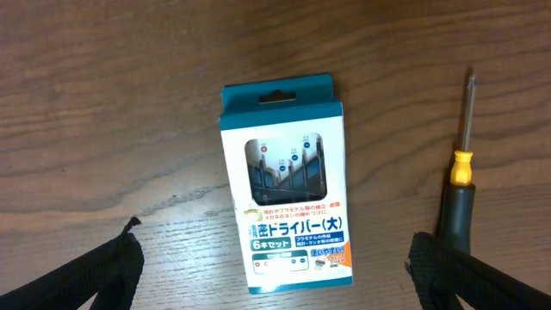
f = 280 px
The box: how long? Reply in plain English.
The actual length of the box is close to 5.8 inches.

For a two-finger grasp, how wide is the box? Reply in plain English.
The box has a width of 2.9 inches.

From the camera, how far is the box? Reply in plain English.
Relative to the camera, the box sits at a depth of 6.7 inches.

